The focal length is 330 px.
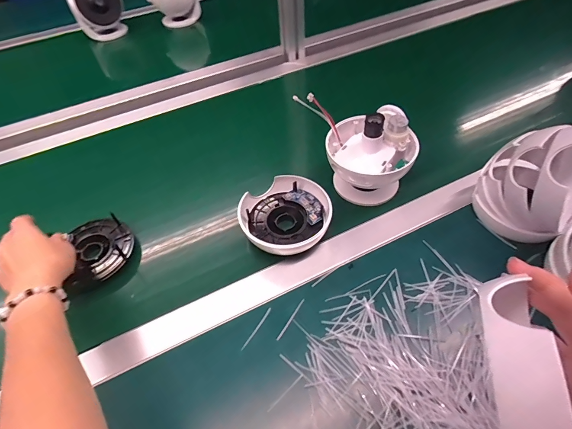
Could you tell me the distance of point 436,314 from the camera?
1.199ft

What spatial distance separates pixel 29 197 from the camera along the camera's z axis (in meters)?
0.890

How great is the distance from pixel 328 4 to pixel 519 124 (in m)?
0.938

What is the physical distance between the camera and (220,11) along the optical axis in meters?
1.146

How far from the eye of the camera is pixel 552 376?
150 millimetres

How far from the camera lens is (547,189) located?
34.2cm

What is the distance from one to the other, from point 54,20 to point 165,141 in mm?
1821

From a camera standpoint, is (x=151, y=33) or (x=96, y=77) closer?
(x=151, y=33)

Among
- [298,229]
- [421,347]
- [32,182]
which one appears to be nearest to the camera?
[421,347]

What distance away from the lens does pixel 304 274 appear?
1.484ft

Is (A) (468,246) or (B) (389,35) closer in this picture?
(A) (468,246)

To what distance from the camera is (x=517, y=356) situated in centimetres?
15.9

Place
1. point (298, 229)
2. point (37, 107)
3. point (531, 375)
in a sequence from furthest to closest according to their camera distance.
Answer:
point (37, 107) > point (298, 229) > point (531, 375)

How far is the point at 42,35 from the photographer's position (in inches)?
42.63

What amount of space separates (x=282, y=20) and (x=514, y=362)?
0.710 meters

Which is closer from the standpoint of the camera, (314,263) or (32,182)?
(314,263)

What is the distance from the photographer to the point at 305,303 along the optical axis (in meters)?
0.378

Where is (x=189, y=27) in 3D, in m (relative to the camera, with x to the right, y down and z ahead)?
(-0.268, -0.519, 0.923)

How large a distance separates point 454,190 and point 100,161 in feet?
3.052

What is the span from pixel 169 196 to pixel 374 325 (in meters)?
0.849

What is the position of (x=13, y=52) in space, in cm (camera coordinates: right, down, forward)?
(-86.8, -51.8, 106.2)

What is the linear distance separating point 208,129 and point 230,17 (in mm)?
478

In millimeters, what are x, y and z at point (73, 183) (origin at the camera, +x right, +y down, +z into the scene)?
(-605, -89, 949)
